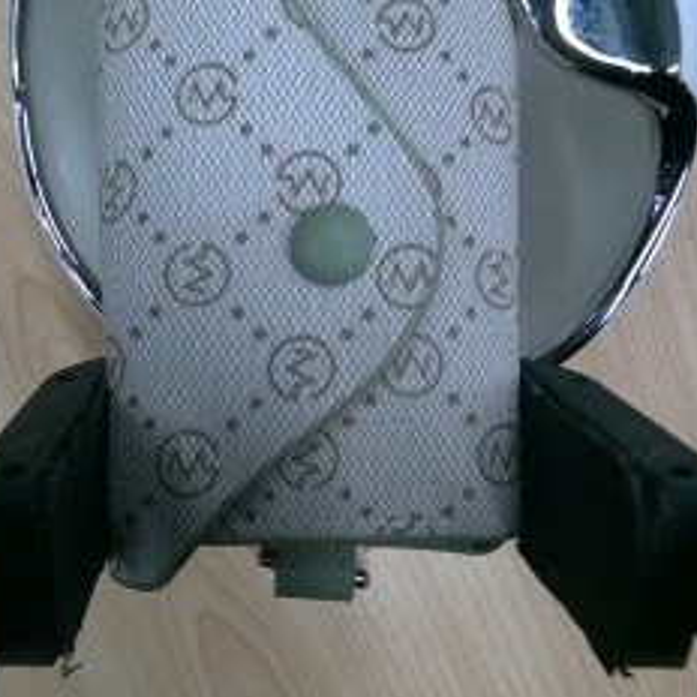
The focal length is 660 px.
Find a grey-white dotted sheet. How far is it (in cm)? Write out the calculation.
Position in the image: (316, 422)
Endpoints: (105, 294), (513, 290)
Span in pixels = sqrt((513 - 105)^2 + (294 - 290)^2) = 408 px
Physical span ≈ 5.4 cm
Depth = focal length * physical span / span in pixels = 660 * 5.4 / 408 = 8.7 cm
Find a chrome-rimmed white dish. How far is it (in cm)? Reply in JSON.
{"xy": [614, 52], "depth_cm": 9.6}
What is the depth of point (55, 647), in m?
0.072
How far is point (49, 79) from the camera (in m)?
0.131
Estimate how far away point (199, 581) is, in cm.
22.1
